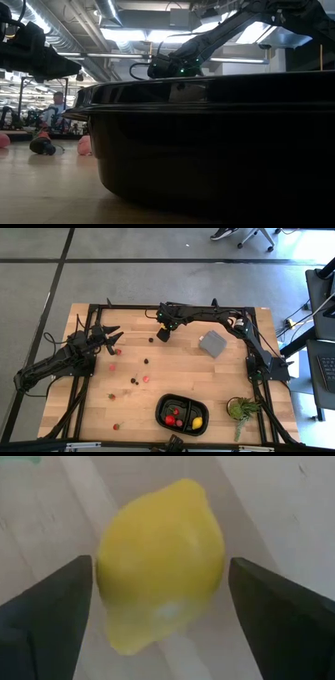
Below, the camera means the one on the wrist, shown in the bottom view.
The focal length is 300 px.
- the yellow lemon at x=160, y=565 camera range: 9 cm
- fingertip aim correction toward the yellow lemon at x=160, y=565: 0 cm to the left, then 1 cm up
